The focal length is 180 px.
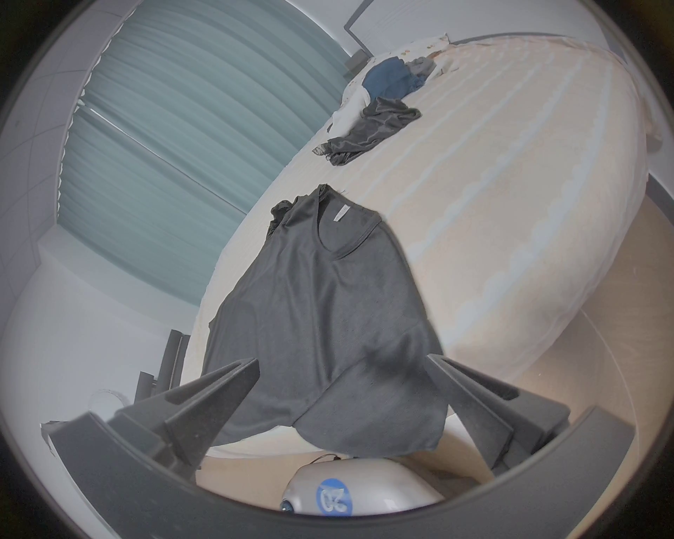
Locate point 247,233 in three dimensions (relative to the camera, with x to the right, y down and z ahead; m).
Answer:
(-0.461, -0.183, 0.878)

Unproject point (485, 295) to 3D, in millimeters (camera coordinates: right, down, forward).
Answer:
(107, 19, 108)

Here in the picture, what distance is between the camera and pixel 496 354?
3.51 inches

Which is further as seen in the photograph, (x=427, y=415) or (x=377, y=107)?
(x=377, y=107)

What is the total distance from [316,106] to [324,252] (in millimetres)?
1672

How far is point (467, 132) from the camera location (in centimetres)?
17.7

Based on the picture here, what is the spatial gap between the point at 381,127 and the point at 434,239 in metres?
0.303

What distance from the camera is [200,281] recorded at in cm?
202.8

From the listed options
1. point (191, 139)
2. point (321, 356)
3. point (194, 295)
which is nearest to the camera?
point (321, 356)

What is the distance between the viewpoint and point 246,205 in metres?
1.617

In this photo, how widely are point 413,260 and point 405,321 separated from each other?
0.059 metres

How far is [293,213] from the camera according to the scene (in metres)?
0.392

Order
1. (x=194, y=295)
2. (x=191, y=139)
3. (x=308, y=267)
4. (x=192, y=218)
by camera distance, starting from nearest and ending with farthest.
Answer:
1. (x=308, y=267)
2. (x=191, y=139)
3. (x=192, y=218)
4. (x=194, y=295)

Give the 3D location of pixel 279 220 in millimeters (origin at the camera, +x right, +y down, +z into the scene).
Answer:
(-153, -130, 470)

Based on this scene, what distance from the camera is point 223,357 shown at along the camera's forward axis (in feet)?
1.181

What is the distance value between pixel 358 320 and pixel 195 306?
2.939m

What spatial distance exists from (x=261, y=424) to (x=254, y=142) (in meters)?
1.800

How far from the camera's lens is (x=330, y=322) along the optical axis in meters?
0.194

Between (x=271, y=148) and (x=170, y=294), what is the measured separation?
2.256 metres

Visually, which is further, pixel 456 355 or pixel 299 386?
pixel 299 386

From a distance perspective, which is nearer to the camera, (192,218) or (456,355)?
(456,355)

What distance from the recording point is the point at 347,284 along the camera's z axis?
20.4 cm

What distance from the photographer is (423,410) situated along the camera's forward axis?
97 millimetres
